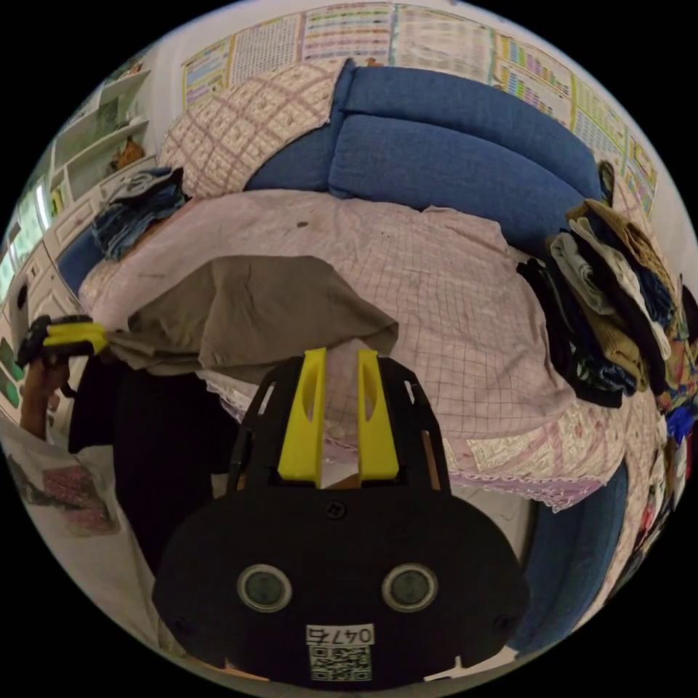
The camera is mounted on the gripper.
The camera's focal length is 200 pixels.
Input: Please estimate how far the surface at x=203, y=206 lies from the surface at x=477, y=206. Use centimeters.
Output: Best guess: 94.1 centimeters.
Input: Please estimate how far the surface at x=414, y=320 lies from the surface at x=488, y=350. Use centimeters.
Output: Best guess: 12.0 centimeters.
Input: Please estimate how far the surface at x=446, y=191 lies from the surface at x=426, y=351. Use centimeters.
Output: Best guess: 50.7 centimeters.
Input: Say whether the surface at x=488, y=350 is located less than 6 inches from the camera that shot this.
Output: nope
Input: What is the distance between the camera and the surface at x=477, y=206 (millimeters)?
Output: Roughly 424 millimeters from the viewpoint.
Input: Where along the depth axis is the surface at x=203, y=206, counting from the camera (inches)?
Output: About 21.0 inches.
